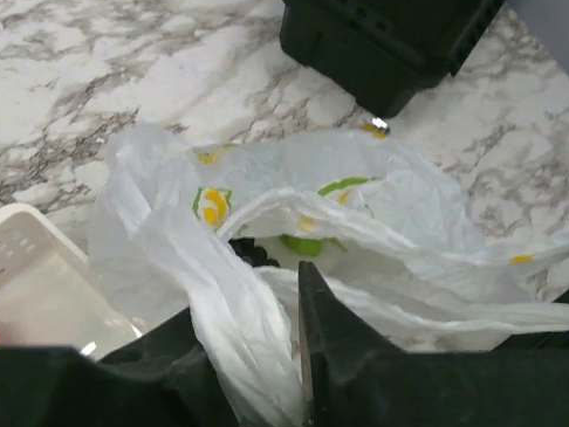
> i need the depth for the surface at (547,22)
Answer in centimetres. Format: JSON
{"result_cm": 69.3}
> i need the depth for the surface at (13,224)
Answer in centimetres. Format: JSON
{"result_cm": 36.0}
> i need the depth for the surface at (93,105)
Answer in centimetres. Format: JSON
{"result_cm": 49.6}
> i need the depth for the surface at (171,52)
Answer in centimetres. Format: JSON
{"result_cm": 54.3}
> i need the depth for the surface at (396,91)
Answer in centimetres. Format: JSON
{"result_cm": 50.8}
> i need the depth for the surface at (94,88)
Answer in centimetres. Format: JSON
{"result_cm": 50.4}
